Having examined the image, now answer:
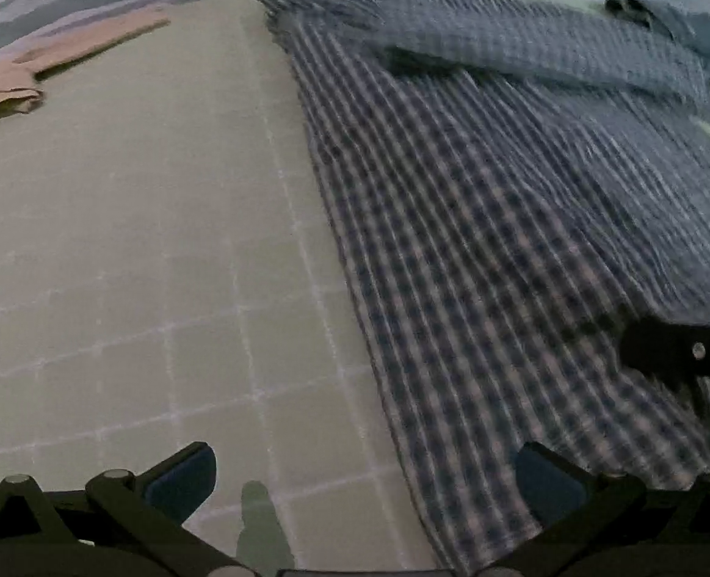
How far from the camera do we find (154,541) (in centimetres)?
6.3

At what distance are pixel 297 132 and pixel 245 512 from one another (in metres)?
0.25

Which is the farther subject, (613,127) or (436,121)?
(613,127)

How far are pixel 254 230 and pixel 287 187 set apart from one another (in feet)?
0.13

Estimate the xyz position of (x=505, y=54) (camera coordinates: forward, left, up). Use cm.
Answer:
(33.8, -12.7, 20.5)

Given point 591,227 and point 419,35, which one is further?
point 419,35

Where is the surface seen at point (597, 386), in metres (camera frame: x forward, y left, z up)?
(0.182, -0.111, -0.043)

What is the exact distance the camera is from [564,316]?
200 millimetres

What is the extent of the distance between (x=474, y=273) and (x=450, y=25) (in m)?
0.28

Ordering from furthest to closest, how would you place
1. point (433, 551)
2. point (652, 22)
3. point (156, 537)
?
point (652, 22), point (433, 551), point (156, 537)

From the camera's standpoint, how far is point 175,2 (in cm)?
51.3

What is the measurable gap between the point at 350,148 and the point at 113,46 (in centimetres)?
39.0

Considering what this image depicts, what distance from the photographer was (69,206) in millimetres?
269

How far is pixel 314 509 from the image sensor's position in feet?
0.55

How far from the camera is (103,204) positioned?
26.9 cm

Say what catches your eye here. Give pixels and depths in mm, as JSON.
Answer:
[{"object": "green gridded mat", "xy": [122, 261], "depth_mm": 241}, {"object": "tan garment", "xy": [30, 71], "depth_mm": 381}]

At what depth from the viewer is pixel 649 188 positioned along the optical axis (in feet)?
0.95

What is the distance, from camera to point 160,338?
0.21 m
